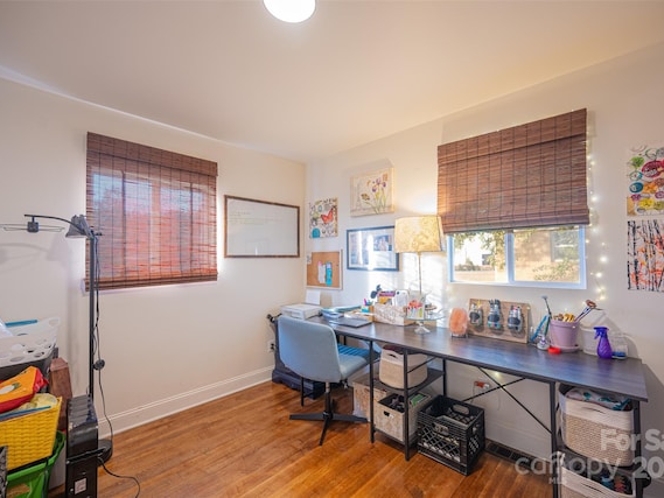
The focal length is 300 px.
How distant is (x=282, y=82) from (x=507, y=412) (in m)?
2.62

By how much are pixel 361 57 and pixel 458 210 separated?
1217 millimetres

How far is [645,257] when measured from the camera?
154 cm

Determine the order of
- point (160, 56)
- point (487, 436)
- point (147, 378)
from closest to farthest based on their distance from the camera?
point (160, 56) → point (487, 436) → point (147, 378)

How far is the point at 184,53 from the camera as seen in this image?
1694 millimetres

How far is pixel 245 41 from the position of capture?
1.60 m

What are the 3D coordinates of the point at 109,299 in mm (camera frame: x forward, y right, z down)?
(2313, -1616, 366)

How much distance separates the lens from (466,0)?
1308 millimetres

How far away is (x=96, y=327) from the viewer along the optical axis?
225cm

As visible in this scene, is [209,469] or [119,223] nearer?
[209,469]

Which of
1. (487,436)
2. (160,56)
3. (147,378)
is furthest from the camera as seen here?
(147,378)

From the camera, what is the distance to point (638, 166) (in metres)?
1.57

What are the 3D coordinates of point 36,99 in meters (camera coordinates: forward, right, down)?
(2.07, -1.90, -0.96)

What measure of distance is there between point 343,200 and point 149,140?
5.68ft

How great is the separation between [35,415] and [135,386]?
112 cm

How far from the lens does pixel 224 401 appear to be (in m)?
2.77

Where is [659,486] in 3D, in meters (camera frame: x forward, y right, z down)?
(1.49, 1.71, 1.24)

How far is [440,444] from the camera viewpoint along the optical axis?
1.83 m

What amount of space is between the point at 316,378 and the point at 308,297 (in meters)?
1.33

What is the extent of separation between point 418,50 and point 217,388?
304 centimetres

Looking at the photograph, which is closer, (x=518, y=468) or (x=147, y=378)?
(x=518, y=468)

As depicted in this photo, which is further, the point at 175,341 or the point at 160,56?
the point at 175,341

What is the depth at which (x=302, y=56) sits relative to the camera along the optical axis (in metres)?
1.70
